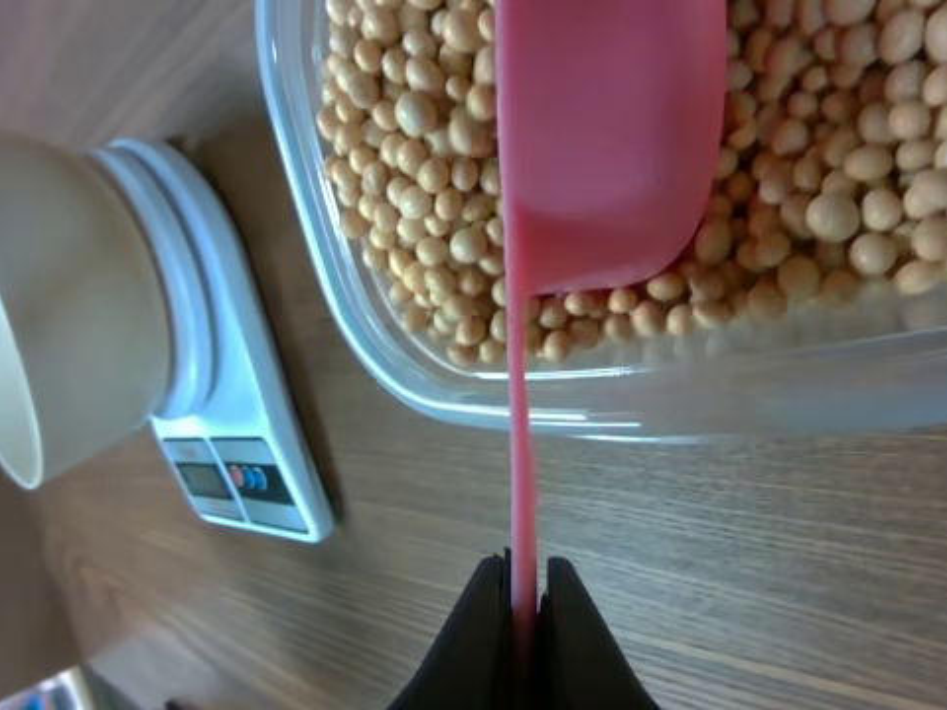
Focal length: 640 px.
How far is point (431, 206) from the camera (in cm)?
13.4
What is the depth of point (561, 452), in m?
0.22
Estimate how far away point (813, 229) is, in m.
0.10
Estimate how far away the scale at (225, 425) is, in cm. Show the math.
True span ≈ 21.2 cm
Edge pixels: (129, 140), (263, 532)
Span in pixels = √((263 − 129)² + (532 − 140)²) = 414 px
Distance = focal length × true span / span in pixels = 640 × 21.2 / 414 = 32.8 cm
